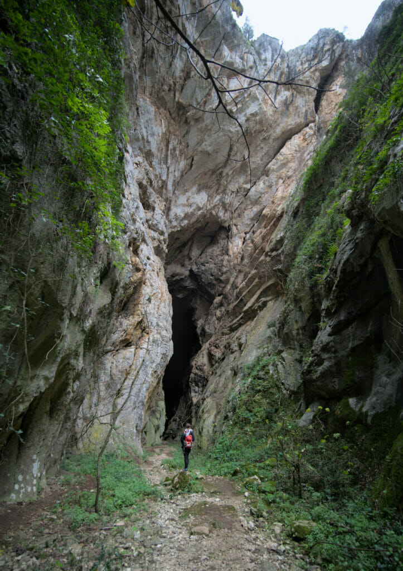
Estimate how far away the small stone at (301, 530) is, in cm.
374.8
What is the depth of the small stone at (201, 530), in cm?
416.0
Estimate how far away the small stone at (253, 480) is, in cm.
571.1
